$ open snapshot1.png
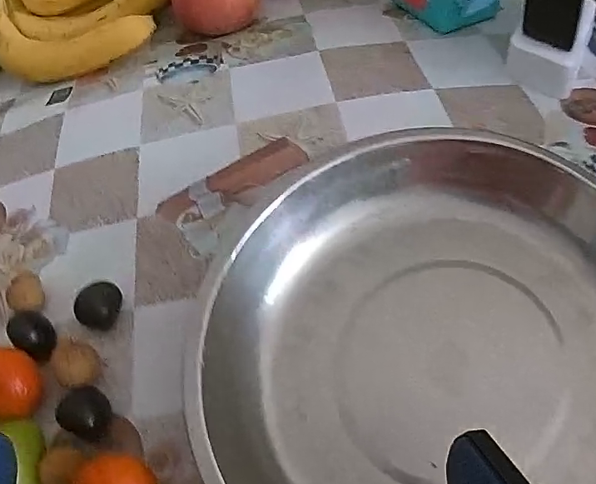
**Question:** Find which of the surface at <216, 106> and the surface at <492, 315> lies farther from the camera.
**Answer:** Comparing the surface at <492, 315> and the surface at <216, 106>, the more distant object is the surface at <216, 106>.

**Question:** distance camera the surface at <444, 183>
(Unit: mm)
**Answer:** The camera is separated from the surface at <444, 183> by 265 mm.

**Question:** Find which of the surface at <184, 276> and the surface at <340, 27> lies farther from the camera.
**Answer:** Between the surface at <184, 276> and the surface at <340, 27>, the more distant from the lens is the surface at <340, 27>.

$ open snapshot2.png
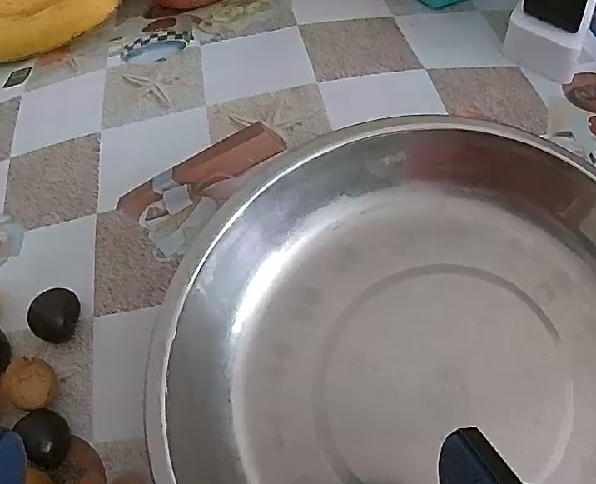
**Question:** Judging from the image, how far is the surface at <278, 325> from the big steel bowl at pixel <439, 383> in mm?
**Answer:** The real-world distance between the surface at <278, 325> and the big steel bowl at pixel <439, 383> is approximately 73 mm.

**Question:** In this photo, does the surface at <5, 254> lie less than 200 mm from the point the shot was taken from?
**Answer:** no

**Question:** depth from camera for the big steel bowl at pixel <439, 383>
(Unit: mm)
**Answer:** The camera's distance to the big steel bowl at pixel <439, 383> comes out to 201 mm.

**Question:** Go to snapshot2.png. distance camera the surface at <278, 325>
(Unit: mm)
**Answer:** As far as I can tell, the surface at <278, 325> is 218 mm from the camera.

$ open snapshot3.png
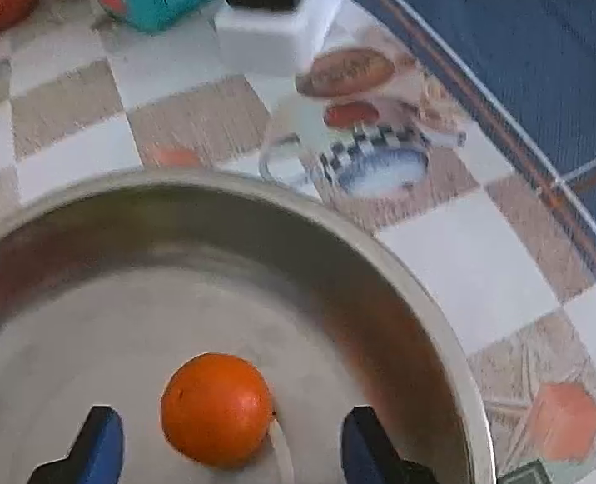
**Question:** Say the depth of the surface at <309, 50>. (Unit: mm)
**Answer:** The surface at <309, 50> appears at a camera distance of 254 mm.

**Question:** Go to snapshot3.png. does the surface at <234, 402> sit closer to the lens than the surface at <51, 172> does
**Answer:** yes

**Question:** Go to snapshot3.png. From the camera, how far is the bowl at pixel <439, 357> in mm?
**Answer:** Along the camera's viewing axis, the bowl at pixel <439, 357> is 146 mm out.

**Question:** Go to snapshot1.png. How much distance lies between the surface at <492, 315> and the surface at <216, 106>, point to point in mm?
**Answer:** Between the surface at <492, 315> and the surface at <216, 106>, the distance is 224 mm.

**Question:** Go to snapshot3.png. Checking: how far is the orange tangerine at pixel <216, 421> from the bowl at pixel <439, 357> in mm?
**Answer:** The bowl at pixel <439, 357> lies at a distance from the orange tangerine at pixel <216, 421> of about 69 mm.

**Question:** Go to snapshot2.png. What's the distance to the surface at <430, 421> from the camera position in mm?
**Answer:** From where the picture was taken, the surface at <430, 421> is about 193 mm away.

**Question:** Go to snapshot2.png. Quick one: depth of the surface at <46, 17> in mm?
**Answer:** Along the camera's viewing axis, the surface at <46, 17> is 328 mm out.

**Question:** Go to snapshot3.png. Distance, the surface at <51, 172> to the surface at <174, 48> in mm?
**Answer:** Measured in 3D, the distance from the surface at <51, 172> to the surface at <174, 48> is 104 mm.

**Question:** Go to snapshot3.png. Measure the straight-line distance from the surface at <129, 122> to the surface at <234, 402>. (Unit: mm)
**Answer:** The distance of the surface at <129, 122> from the surface at <234, 402> is about 168 mm.

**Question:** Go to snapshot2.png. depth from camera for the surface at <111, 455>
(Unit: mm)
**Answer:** Relative to the camera, the surface at <111, 455> sits at a depth of 195 mm.

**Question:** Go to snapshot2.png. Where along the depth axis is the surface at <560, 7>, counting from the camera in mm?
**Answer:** The distance between the lens and the surface at <560, 7> is 255 mm.

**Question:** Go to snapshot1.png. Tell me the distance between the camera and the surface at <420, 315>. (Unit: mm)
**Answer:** The estimated depth of the surface at <420, 315> from the camera is 240 mm.

